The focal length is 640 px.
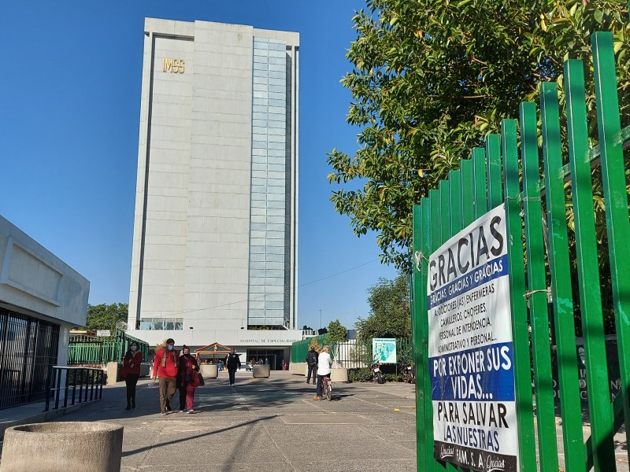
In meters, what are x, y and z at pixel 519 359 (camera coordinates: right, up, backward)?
(1.06, -0.64, -3.30)

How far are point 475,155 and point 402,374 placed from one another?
2814 cm

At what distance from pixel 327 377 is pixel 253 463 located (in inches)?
454

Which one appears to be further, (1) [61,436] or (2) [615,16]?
(2) [615,16]

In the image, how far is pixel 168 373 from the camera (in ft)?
50.8

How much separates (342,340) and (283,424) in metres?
24.8

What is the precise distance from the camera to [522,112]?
341cm

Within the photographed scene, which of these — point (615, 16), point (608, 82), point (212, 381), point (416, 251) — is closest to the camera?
point (608, 82)

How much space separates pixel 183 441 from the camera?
10633 mm

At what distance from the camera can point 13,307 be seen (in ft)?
47.5

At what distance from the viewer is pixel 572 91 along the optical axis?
119 inches

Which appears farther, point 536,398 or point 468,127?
point 468,127

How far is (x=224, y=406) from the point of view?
17.6 metres

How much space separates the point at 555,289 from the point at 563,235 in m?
0.27

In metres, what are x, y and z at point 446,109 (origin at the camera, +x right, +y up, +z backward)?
(2.54, 2.43, -12.23)

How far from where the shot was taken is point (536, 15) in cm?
1028

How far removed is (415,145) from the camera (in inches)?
478

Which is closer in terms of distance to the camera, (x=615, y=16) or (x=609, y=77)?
(x=609, y=77)

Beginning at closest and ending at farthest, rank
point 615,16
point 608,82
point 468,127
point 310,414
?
point 608,82 < point 615,16 < point 468,127 < point 310,414

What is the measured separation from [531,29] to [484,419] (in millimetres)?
8958

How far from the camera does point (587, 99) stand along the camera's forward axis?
23.4ft

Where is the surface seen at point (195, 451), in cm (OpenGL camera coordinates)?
(-181, -327, -966)

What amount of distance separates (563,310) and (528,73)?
29.6 feet
